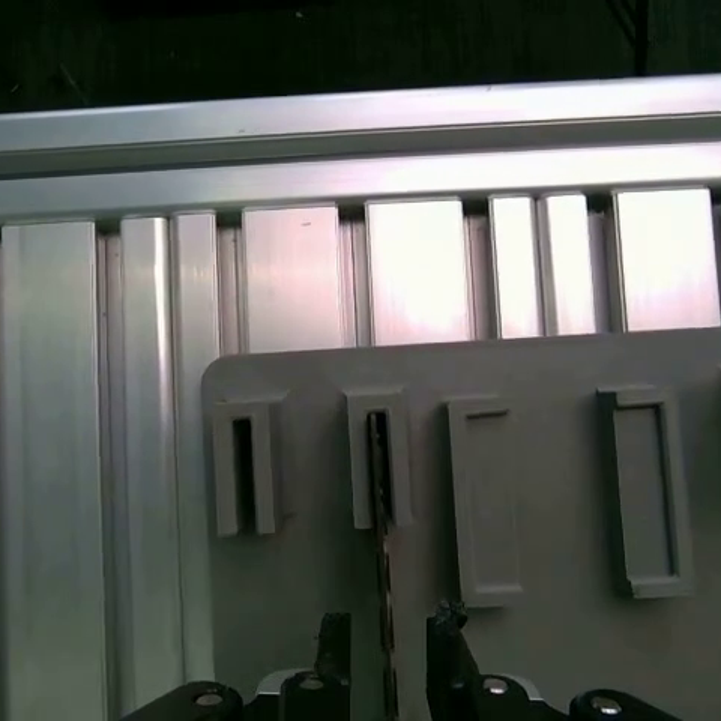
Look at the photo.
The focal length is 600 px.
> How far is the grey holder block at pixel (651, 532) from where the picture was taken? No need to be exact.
17 cm
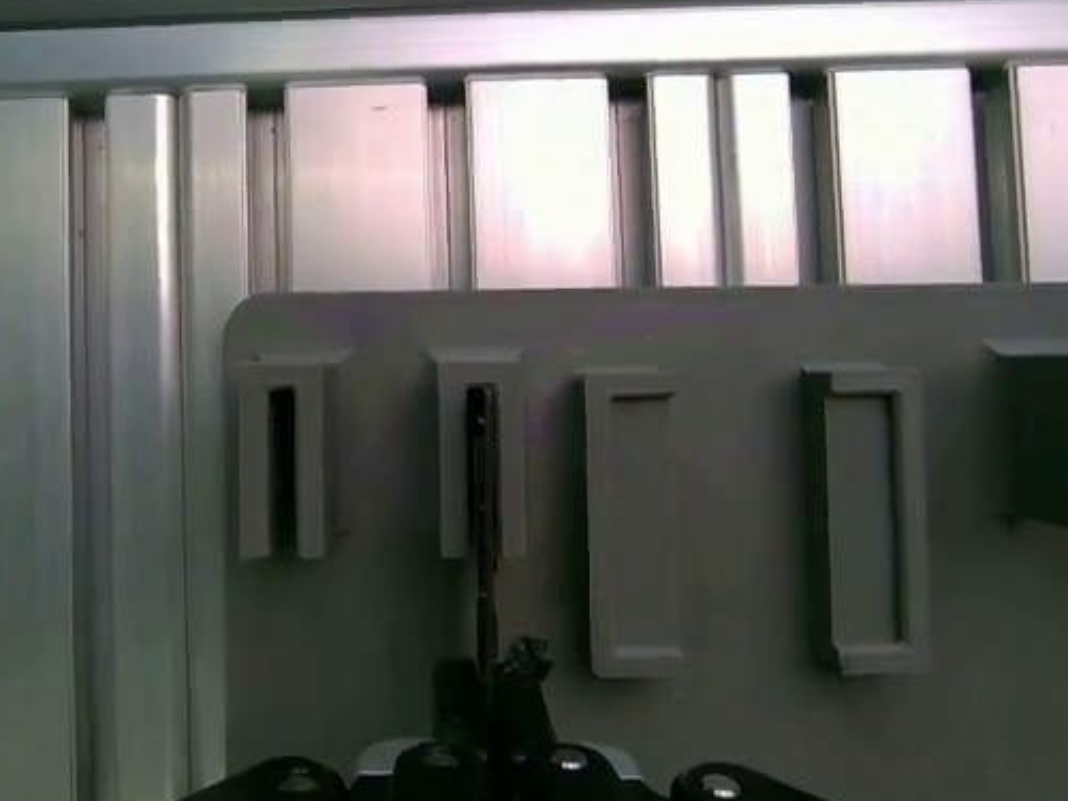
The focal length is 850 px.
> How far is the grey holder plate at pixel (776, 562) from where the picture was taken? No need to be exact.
17 cm
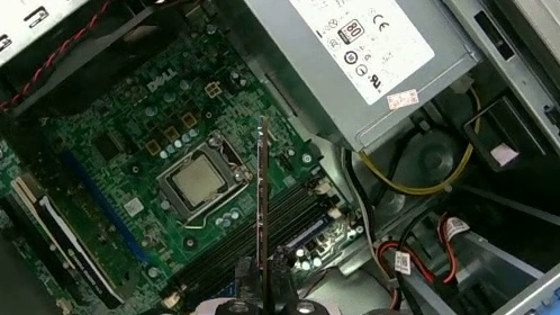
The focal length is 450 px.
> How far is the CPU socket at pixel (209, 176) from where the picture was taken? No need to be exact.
36 cm
